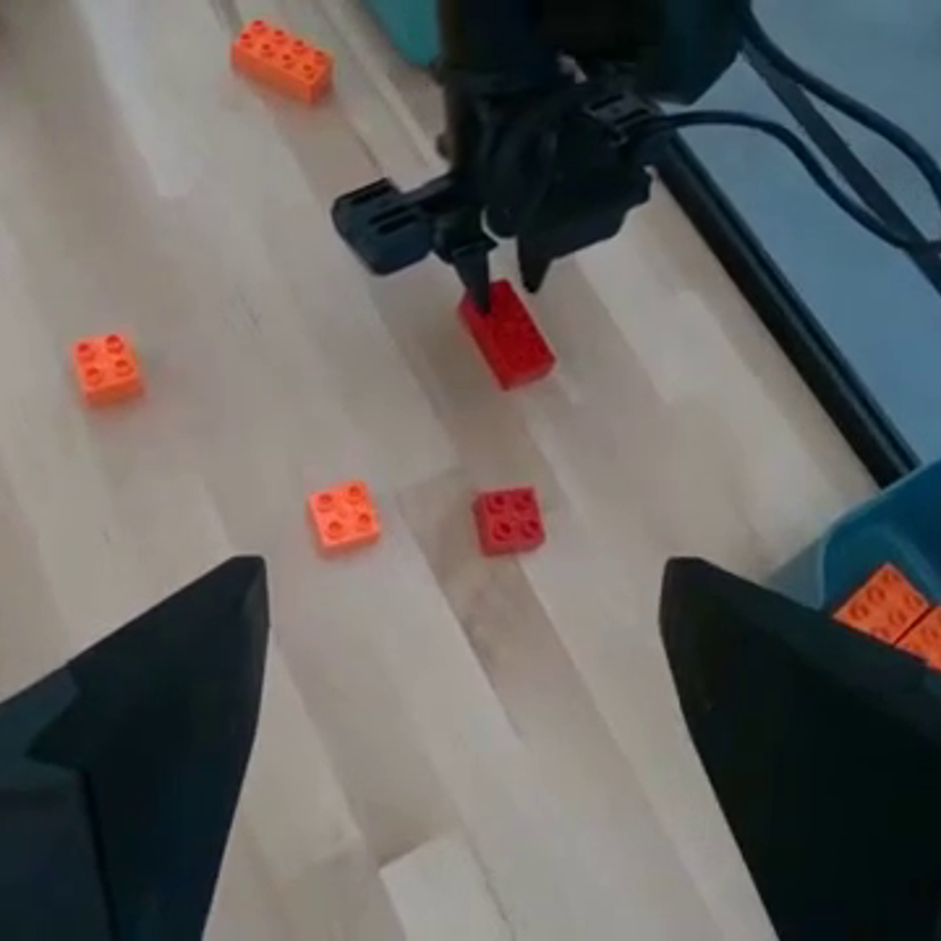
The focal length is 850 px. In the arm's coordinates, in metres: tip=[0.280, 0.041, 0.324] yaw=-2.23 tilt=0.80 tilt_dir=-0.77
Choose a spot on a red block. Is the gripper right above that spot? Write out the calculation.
Red block: pixel (511, 343)
Where the gripper would land: (327, 790)
Error right in the image: about 0.102 m
Error up in the image: about 0.251 m
Image right, in the arm's axes = (cos(yaw), sin(yaw)) = (cos(-2.23), sin(-2.23)) = (-0.612, -0.790)
Image up, in the arm's axes = (-sin(yaw), cos(yaw)) = (0.790, -0.612)
Move = error right * image right + error up * image up = 0.102 * (-0.612, -0.790) + 0.251 * (0.790, -0.612) = (0.136, -0.234) m
Goal = tip + move = (0.280, 0.041) + (0.136, -0.234) = (0.416, -0.193) m
Distance to move = sqrt(0.136^2 + (-0.234)^2) = 0.271 m
Lined up (within 0.02 m)? 0.271 >= 0.02, so no
